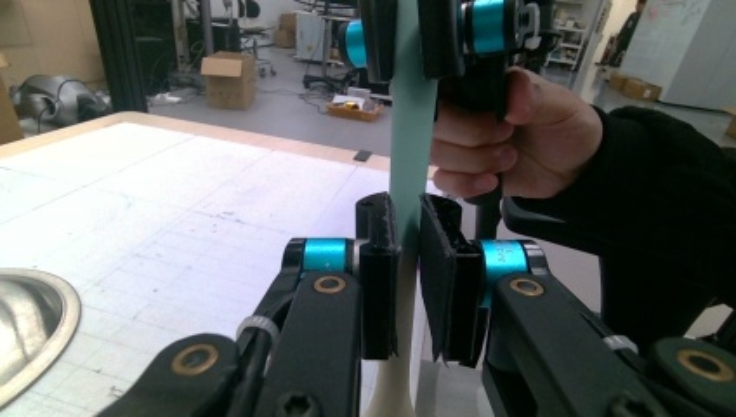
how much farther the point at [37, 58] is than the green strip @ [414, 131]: 2.3 meters.
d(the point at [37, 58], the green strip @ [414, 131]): 3.2 meters.
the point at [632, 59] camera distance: 3.9 meters.
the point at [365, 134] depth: 2.6 meters.
